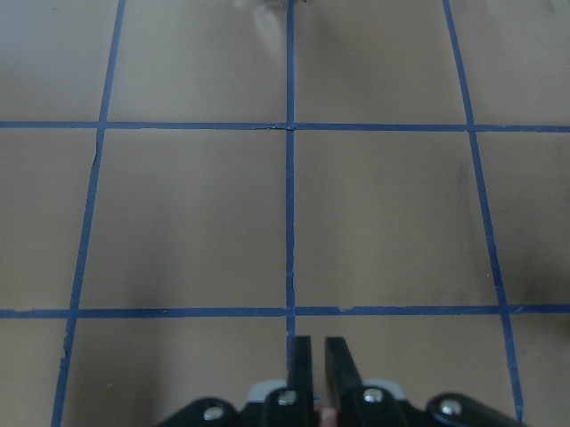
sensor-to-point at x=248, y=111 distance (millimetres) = 549
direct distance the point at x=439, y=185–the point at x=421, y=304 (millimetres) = 153
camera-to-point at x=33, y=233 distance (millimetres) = 486
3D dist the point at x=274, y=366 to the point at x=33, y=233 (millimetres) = 321
